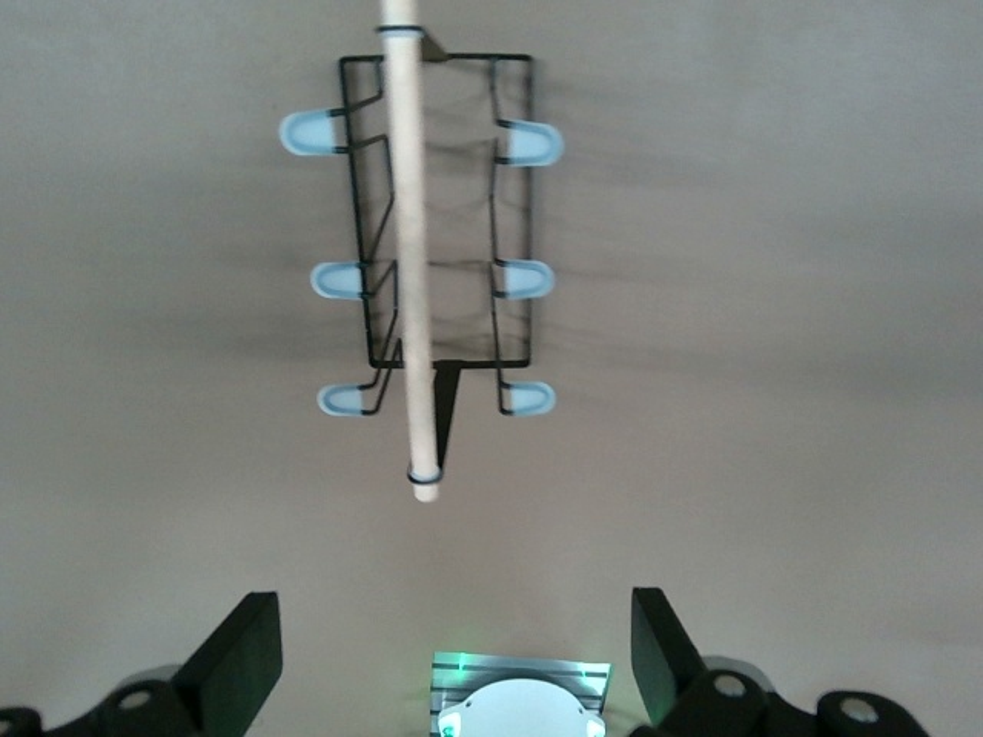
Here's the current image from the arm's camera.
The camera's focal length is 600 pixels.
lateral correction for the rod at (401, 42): left
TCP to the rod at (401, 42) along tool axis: 9.9 centimetres
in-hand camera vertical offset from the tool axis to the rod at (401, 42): up by 19.3 centimetres
